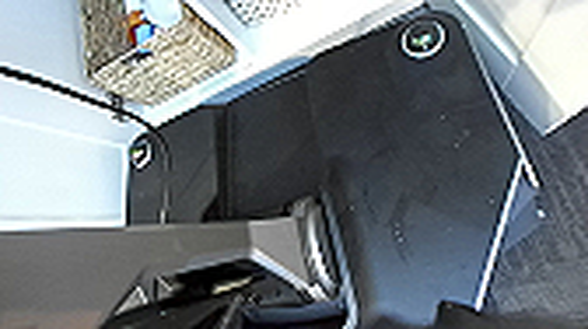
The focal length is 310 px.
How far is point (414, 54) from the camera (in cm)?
42.5
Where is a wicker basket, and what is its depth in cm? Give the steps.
Location: (145, 75)
Endpoints: (85, 52), (232, 52)
Apparent size = 232 - 85 = 147 px
Real size ≈ 38.0 cm
Distance = focal length · real size / apparent size = 310 · 38.0 / 147 = 80.1 cm
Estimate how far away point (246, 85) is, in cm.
82.3
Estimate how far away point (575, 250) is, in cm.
54.4
